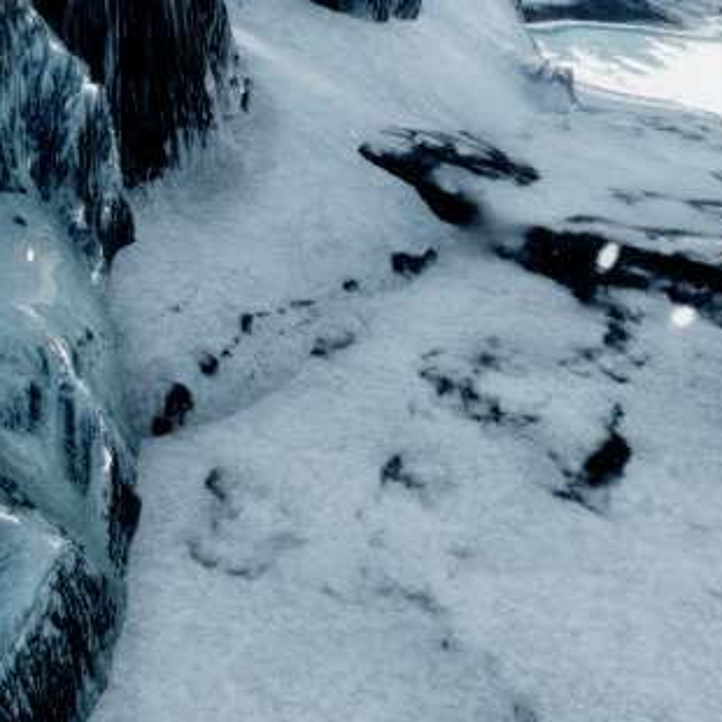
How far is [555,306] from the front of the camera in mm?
7665

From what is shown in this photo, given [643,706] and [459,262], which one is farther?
[459,262]

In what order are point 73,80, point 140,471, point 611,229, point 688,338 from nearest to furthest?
1. point 140,471
2. point 73,80
3. point 688,338
4. point 611,229

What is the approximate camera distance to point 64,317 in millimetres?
4515

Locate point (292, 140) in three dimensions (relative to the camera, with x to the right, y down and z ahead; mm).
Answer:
(-822, -2437, 8316)

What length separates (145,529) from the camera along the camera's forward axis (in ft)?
14.4

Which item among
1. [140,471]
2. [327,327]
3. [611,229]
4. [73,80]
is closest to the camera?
[140,471]

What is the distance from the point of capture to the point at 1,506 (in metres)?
3.23

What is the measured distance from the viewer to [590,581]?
4.94 m

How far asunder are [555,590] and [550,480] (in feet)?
3.13

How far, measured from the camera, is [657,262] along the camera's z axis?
27.1 ft

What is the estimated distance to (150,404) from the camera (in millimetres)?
5075

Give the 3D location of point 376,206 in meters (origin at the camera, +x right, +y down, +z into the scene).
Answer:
(0.09, -1.66, 8.21)

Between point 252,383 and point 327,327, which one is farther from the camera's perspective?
point 327,327

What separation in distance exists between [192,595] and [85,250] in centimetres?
254

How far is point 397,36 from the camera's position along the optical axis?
12.4 m

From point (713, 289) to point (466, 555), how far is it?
180 inches

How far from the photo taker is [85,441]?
13.1 feet

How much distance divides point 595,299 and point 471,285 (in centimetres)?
115

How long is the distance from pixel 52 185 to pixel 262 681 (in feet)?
11.5

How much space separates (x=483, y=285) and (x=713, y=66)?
20.2 metres

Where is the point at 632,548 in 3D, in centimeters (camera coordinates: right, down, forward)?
(169, 123, 526)

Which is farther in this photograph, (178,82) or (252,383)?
(178,82)
